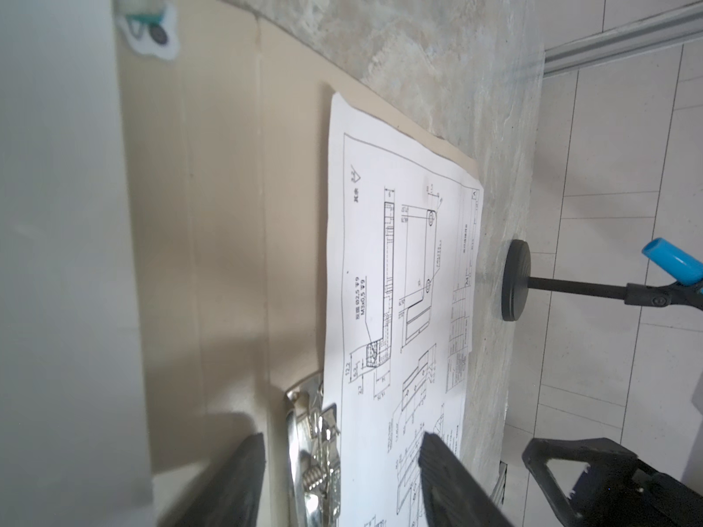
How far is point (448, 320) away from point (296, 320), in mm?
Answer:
approx. 160 millimetres
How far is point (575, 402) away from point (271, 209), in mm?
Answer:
approx. 675 millimetres
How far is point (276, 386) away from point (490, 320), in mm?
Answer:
approx. 321 millimetres
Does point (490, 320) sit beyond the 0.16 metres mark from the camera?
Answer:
yes
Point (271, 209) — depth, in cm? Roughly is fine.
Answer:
approx. 9 centimetres
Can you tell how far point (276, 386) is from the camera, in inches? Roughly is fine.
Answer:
approx. 4 inches
